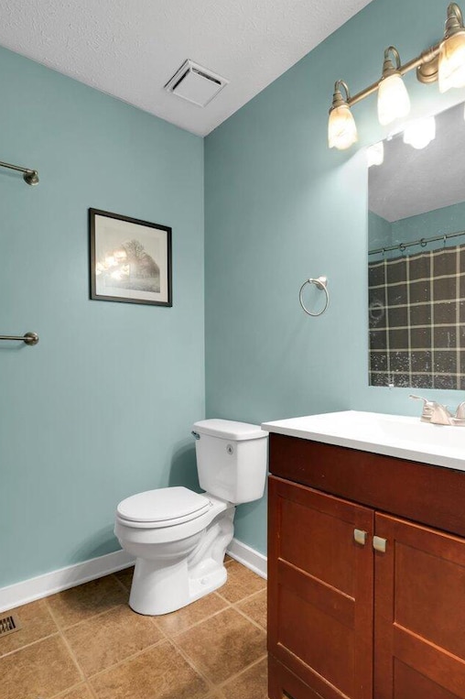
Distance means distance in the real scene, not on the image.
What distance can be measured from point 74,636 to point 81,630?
0.04 meters

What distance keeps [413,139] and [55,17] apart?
1.49 meters

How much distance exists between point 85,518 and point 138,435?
1.58 ft

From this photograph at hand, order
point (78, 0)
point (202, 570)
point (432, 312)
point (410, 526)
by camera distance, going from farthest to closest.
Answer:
point (202, 570) → point (78, 0) → point (432, 312) → point (410, 526)

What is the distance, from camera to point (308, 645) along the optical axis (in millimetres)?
1084

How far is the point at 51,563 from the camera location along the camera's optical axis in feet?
6.21

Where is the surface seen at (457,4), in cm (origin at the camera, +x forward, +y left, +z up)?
(125, -71, 108)

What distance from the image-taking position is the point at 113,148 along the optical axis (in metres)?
2.13

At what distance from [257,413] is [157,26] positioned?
174 cm

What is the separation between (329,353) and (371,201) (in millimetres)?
612

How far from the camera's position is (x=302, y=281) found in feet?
5.91

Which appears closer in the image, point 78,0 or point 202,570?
point 78,0

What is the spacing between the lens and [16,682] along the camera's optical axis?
53.4 inches

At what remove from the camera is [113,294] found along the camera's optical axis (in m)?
2.12

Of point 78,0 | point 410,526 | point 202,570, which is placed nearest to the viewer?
point 410,526

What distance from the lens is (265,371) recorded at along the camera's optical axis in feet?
6.56

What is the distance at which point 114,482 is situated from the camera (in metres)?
2.10

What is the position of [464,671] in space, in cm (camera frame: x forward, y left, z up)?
(73, -46, -64)

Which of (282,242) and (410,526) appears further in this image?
(282,242)

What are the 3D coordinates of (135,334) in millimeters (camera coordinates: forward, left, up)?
(2200, 524, 76)

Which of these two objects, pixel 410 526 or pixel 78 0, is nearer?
pixel 410 526

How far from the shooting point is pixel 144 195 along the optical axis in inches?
88.3

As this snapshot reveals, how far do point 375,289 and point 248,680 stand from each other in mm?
1464
